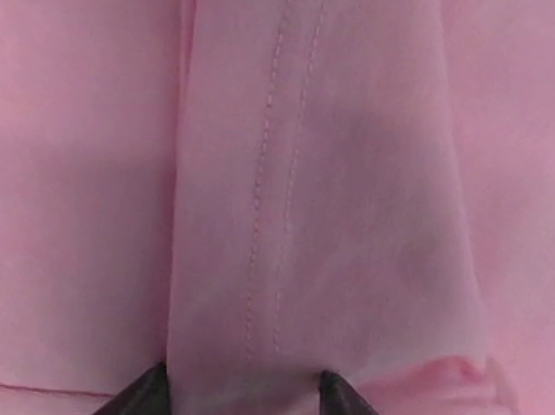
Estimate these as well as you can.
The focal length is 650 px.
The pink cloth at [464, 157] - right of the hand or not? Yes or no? yes
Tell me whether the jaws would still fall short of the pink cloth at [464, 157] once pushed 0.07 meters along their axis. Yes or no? no
